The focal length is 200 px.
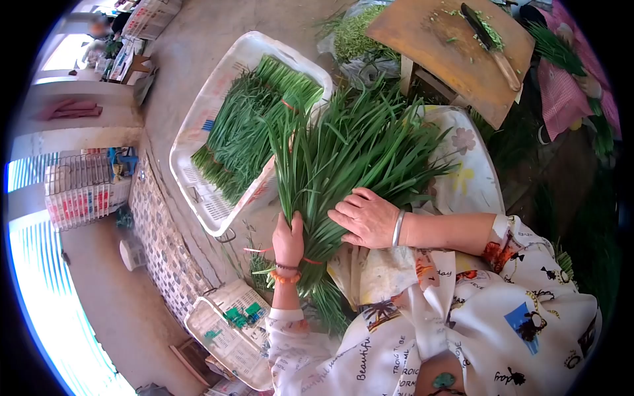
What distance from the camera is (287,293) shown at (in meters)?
0.333

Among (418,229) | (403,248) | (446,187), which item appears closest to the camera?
(418,229)

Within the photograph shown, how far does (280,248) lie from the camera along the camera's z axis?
350 millimetres

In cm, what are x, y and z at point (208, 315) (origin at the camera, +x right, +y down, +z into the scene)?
(-77.4, 80.0, 108.5)

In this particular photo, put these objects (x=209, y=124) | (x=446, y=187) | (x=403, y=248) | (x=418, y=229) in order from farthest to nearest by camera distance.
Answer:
(x=209, y=124)
(x=446, y=187)
(x=403, y=248)
(x=418, y=229)

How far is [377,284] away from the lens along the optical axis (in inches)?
11.97

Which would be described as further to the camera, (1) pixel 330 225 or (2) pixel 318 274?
(2) pixel 318 274

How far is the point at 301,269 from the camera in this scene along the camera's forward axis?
37.2cm

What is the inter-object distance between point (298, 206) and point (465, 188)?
12.94 inches

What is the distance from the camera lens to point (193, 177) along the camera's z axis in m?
0.803

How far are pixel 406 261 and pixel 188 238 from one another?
1563 mm

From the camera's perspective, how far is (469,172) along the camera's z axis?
0.320 meters

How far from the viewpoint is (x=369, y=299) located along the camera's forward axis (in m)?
0.315

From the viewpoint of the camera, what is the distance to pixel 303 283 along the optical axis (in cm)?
38.9

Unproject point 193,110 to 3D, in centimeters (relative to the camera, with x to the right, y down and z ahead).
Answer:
(-50.7, -36.3, 64.4)

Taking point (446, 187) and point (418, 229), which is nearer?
point (418, 229)

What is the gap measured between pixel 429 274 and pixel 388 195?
152 mm

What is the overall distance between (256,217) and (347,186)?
0.827m

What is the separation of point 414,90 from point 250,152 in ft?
2.258

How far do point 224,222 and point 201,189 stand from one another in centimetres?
26.6

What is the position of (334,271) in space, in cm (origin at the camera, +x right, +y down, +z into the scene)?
(3.3, 15.7, 43.3)

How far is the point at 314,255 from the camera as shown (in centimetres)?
37.3

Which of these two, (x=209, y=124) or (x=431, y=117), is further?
(x=209, y=124)
